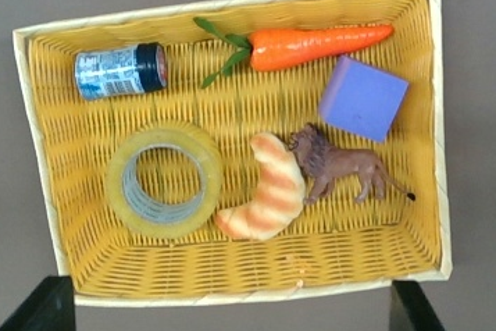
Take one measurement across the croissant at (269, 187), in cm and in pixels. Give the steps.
True size ≈ 10.0 cm
Edges: (246, 238), (287, 151)
Apparent size = √((287 - 246)² + (238 - 151)²) = 96 px
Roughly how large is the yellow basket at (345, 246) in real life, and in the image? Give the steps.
True size ≈ 38.4 cm
Edges: (41, 177), (442, 125)
Apparent size = √((442 - 41)² + (177 - 125)²) = 404 px
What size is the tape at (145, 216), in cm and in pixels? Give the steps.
True size ≈ 11.1 cm
Edges: (106, 180), (221, 180)
Apparent size = 221 - 106 = 115 px
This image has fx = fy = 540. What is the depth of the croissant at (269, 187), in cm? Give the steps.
Depth = focal length × true size / apparent size = 540 × 10.0 / 96 = 56.2 cm
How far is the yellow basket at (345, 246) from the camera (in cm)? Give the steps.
Depth = focal length × true size / apparent size = 540 × 38.4 / 404 = 51.3 cm
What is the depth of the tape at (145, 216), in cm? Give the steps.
Depth = focal length × true size / apparent size = 540 × 11.1 / 115 = 52.1 cm
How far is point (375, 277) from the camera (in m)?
0.525
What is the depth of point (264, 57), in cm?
51.4
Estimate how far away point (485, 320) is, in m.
0.593
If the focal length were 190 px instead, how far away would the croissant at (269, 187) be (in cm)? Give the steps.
Depth = focal length × true size / apparent size = 190 × 10.0 / 96 = 19.8 cm
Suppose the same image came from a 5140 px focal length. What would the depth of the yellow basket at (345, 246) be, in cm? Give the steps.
Depth = focal length × true size / apparent size = 5140 × 38.4 / 404 = 488.6 cm
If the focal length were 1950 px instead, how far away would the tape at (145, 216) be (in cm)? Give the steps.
Depth = focal length × true size / apparent size = 1950 × 11.1 / 115 = 188.2 cm
